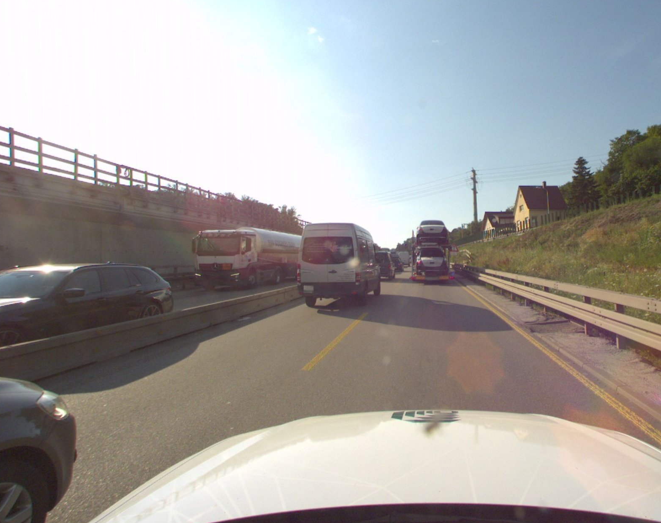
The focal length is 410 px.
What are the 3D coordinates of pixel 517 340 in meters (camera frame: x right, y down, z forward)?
(3.37, 1.42, 6.85)

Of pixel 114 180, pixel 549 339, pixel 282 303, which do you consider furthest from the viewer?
pixel 114 180

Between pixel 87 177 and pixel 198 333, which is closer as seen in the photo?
pixel 198 333

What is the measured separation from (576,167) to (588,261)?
55.9 meters

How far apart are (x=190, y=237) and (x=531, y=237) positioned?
29831 millimetres

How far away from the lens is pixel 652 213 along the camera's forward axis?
20.3m

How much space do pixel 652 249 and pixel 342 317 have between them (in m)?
17.3

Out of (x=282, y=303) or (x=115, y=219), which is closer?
(x=282, y=303)

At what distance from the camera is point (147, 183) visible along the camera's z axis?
25491 mm

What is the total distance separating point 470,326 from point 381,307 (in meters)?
4.46

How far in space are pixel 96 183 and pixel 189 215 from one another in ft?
25.7

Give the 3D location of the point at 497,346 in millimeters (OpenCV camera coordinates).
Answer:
(2865, 1443, 6567)

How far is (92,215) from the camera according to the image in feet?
73.5

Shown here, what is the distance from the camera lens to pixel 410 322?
9.58 meters

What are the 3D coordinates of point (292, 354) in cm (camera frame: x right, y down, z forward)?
(-55, 149, 692)

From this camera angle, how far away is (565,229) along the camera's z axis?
33.0 meters

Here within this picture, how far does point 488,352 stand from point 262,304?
27.4 feet

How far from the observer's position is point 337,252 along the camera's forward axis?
39.4 ft

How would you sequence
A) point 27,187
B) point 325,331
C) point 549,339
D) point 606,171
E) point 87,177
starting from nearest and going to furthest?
point 549,339
point 325,331
point 27,187
point 87,177
point 606,171

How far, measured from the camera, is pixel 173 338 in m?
8.99

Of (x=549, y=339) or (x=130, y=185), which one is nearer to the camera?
(x=549, y=339)

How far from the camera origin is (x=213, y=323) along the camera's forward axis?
10.3 m

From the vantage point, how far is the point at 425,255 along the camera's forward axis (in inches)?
895
